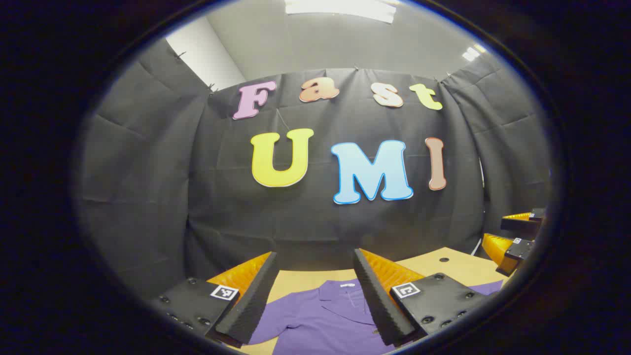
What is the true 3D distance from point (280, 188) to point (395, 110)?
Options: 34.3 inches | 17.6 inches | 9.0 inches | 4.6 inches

34.3 inches

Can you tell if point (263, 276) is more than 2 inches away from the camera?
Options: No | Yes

Yes

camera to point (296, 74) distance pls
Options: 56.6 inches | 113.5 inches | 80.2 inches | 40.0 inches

40.0 inches

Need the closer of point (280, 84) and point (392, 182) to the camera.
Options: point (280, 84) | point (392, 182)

point (392, 182)

